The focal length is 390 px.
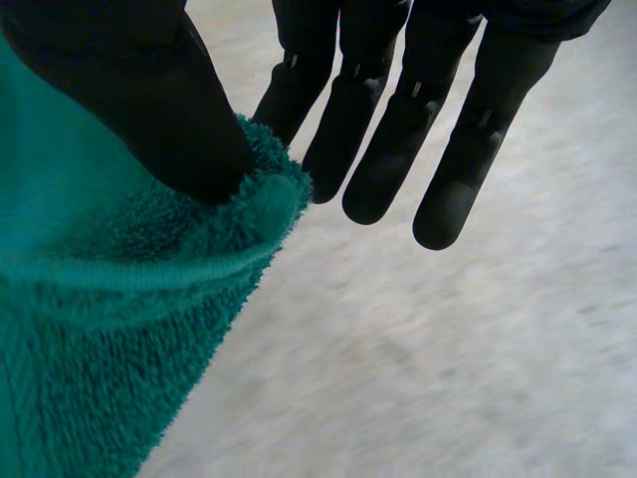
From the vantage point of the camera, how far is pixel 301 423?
0.475m

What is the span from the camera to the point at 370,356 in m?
0.525

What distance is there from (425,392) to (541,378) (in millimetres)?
179

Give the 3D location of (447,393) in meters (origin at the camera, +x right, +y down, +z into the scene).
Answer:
(0.177, 0.211, 0.520)

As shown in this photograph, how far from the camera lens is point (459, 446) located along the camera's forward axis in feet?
1.633

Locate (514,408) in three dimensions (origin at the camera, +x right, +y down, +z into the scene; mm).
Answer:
(270, 235, 528)

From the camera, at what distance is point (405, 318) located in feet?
1.815

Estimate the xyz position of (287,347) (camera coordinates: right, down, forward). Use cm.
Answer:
(-3.6, 14.4, 50.9)

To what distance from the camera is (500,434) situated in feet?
1.680

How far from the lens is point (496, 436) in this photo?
1.675 ft

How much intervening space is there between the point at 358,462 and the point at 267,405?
0.426 ft

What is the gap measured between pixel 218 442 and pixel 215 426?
0.69 inches

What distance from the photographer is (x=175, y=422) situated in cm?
45.3

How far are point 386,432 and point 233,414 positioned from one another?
192 mm

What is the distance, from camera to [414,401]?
1.676 ft

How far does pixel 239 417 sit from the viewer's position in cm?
46.6

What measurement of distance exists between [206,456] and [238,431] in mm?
42

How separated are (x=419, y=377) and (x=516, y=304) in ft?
0.648
